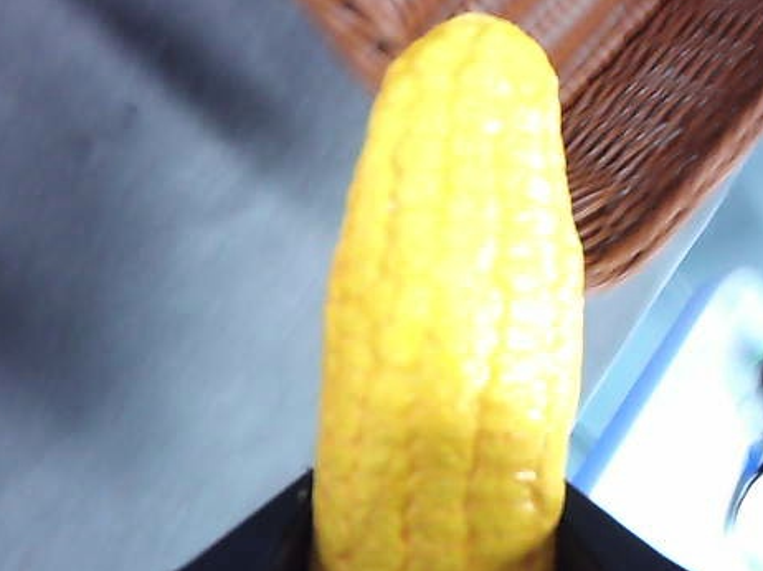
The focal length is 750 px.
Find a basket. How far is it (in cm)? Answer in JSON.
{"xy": [681, 43], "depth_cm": 30.2}
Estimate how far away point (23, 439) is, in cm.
26.9
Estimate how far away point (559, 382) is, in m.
0.108
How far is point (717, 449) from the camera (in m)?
0.440
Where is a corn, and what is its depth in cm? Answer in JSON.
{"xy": [456, 278], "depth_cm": 10.3}
